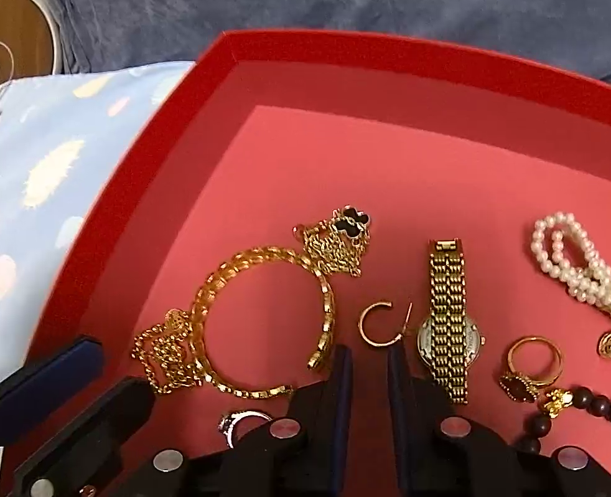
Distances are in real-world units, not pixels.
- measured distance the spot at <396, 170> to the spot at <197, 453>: 13.8 cm
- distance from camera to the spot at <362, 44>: 13.1 cm
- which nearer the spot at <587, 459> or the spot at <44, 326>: the spot at <587, 459>
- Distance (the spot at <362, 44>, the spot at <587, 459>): 14.9 cm
